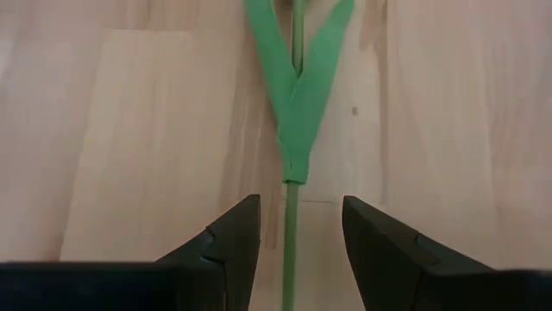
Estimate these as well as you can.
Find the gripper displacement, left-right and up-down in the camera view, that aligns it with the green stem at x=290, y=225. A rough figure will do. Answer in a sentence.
I'd say 0 centimeters to the left and 2 centimeters down.
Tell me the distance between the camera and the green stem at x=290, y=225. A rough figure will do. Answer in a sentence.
That's 13 centimeters.
